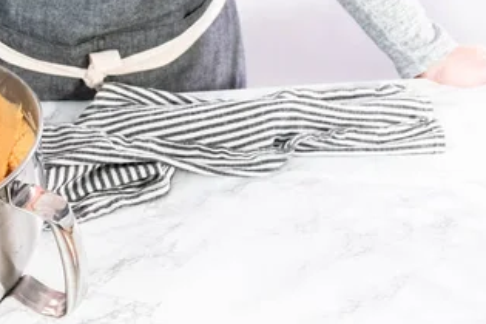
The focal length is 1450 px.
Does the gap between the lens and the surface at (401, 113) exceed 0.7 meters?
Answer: Yes.
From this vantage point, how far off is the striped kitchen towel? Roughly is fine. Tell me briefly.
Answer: Estimated at 1.4 meters.
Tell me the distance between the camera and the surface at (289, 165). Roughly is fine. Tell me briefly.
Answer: Roughly 1.4 meters.
